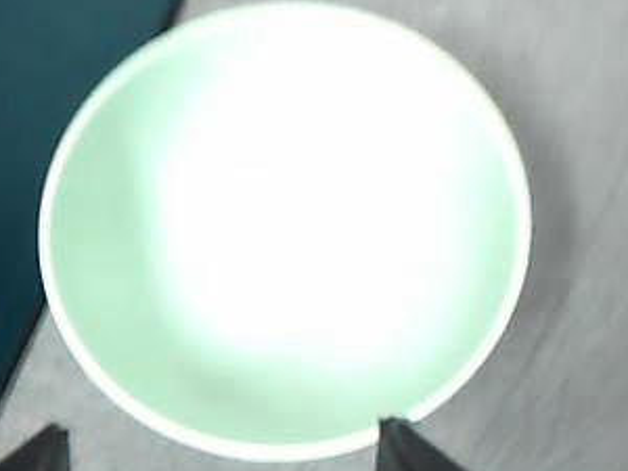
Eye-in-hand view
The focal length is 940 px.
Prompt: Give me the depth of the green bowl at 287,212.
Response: 32.4 cm

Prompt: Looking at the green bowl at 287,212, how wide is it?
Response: 13.6 cm

